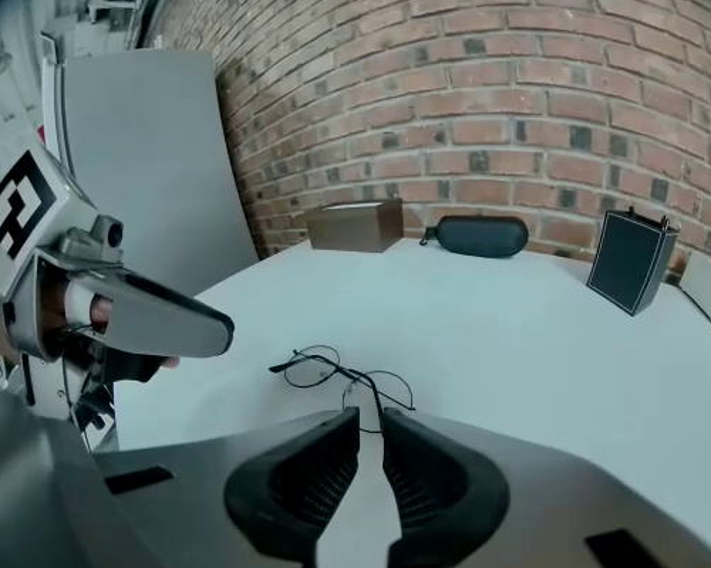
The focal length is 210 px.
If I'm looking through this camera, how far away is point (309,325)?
26.4 centimetres.

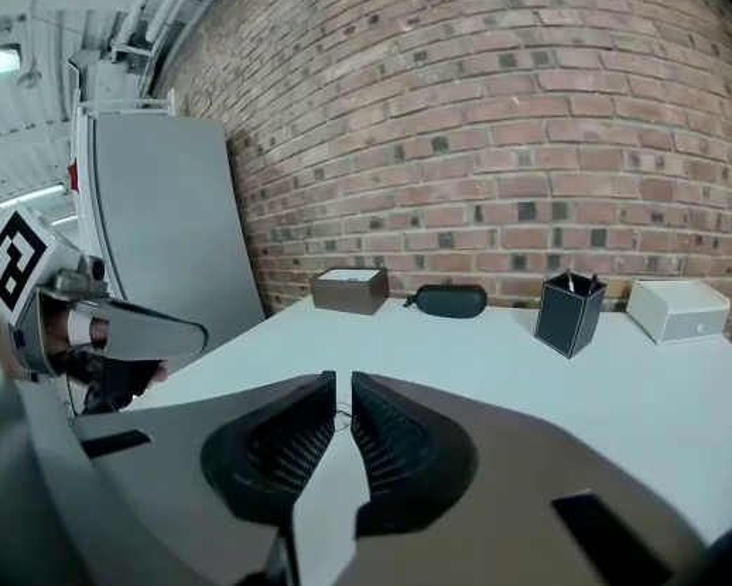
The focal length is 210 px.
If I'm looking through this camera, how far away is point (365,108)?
44.2 centimetres.

